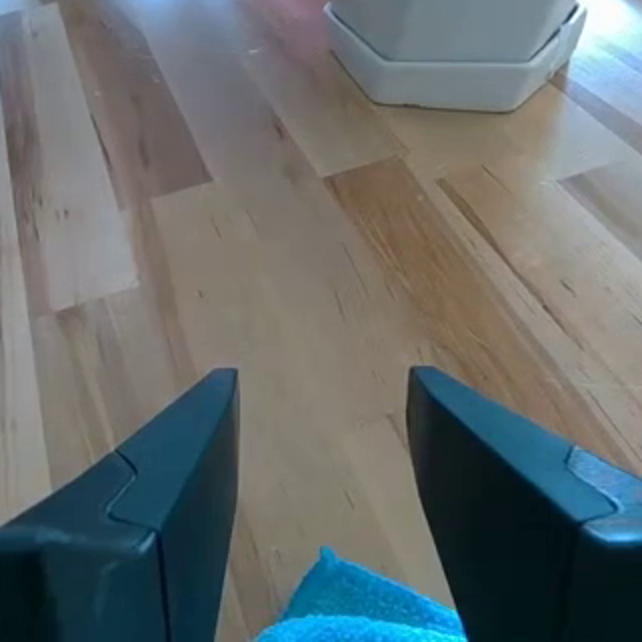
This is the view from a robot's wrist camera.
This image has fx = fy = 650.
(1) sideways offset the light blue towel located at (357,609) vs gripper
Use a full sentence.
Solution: The left/right displacement of the light blue towel located at (357,609) relative to the tool tip is 0.010 meters right.
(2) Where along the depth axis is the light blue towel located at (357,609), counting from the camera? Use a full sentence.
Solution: The light blue towel located at (357,609) has a depth from the camera of 0.152 meters.
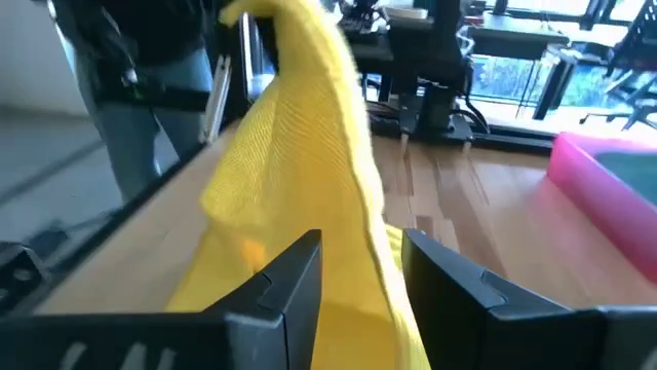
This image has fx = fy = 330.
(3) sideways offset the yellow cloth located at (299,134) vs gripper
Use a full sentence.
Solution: The left/right displacement of the yellow cloth located at (299,134) relative to the tool tip is 0.025 meters left.
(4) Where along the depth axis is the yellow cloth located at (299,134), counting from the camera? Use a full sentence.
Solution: The yellow cloth located at (299,134) has a depth from the camera of 0.141 meters.
